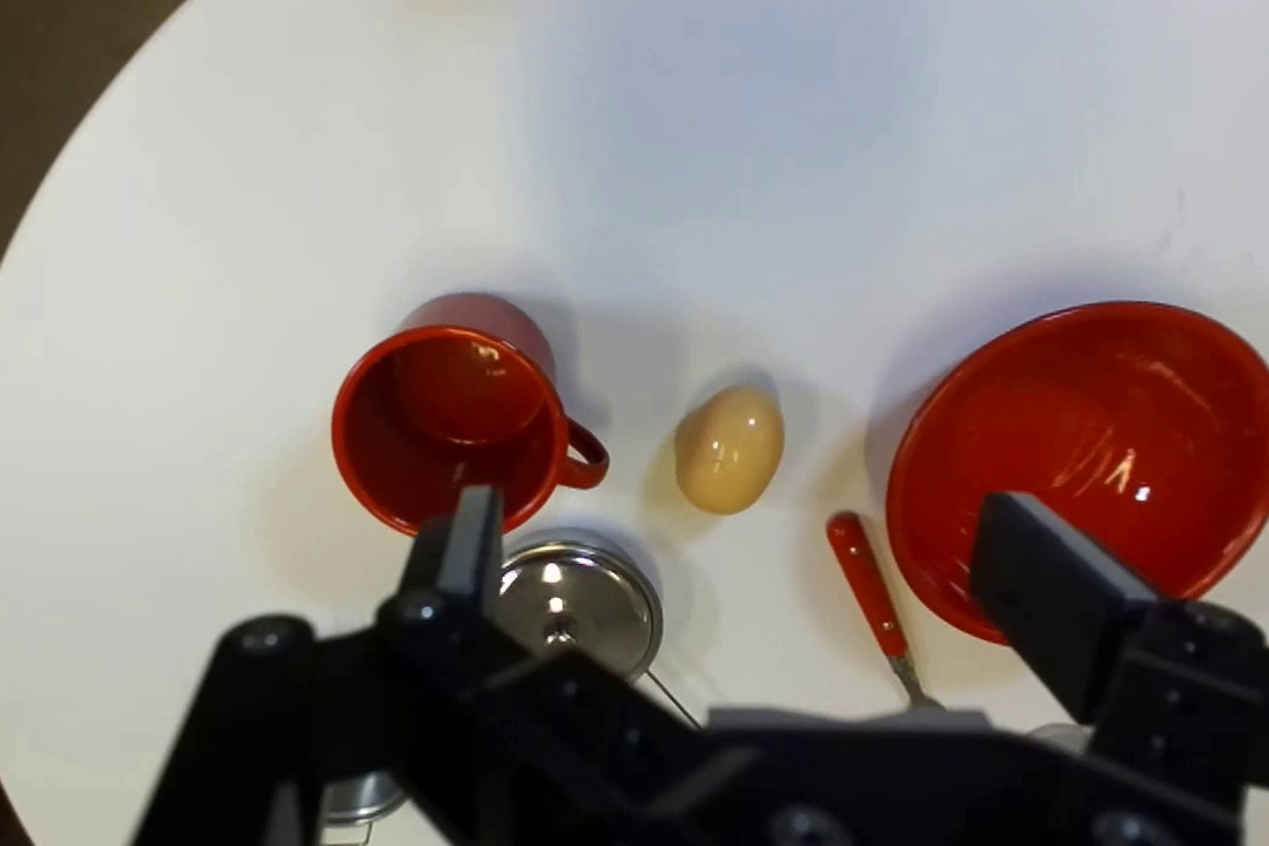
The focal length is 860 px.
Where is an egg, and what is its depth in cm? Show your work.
Position in the image: (732, 451)
Opposite edges: (677, 486), (783, 415)
Size in pixels = sqrt((783 - 677)**2 + (486 - 415)**2) = 128 px
Real size ~ 5.8 cm
Distance = focal length * real size / size in pixels = 860 * 5.8 / 128 = 39.0 cm
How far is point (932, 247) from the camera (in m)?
0.385
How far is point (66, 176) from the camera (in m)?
0.383
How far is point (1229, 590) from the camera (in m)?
0.449
